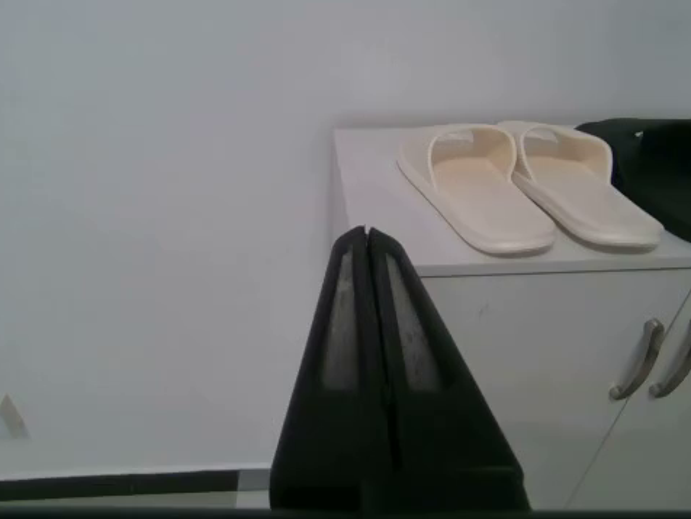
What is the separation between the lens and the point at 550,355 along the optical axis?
1.232 ft

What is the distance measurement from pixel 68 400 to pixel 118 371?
0.11 metres

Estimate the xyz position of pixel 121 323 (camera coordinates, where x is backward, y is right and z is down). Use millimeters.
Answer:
(-646, -315, 90)

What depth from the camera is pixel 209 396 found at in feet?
2.44

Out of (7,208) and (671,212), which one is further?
(7,208)

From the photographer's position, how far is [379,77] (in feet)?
1.69

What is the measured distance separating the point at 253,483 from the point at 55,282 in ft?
1.68

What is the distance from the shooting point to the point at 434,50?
1.666ft

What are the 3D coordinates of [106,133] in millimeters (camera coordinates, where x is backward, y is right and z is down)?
(-508, -263, -139)

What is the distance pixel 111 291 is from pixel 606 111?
26.04 inches

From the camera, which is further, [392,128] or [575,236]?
[392,128]

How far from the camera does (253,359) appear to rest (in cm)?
70.8

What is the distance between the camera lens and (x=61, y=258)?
0.58 metres

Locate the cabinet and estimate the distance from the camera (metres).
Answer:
[533, 332], 0.357 metres

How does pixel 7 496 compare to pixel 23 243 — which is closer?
pixel 23 243

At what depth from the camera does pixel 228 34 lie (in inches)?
18.72

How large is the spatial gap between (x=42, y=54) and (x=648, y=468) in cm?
75.4

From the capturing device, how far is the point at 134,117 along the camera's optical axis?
0.50m
